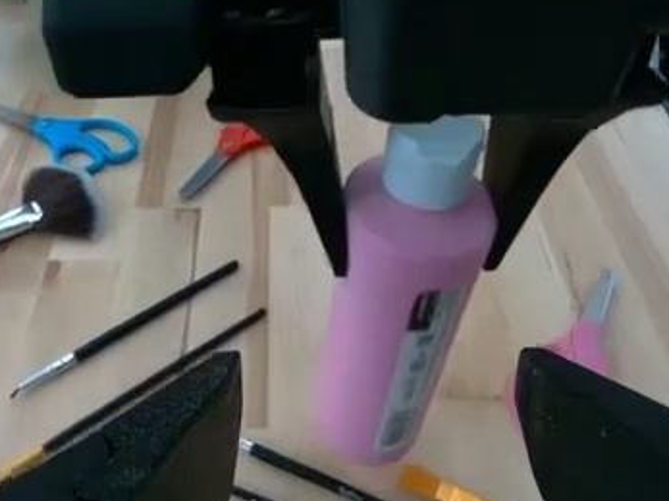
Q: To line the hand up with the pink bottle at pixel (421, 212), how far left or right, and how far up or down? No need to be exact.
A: 0.02 metres right, then 0.01 metres up.
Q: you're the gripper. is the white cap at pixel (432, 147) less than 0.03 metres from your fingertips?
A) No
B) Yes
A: A
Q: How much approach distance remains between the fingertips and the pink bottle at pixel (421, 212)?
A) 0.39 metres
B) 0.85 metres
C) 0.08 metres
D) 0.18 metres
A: C
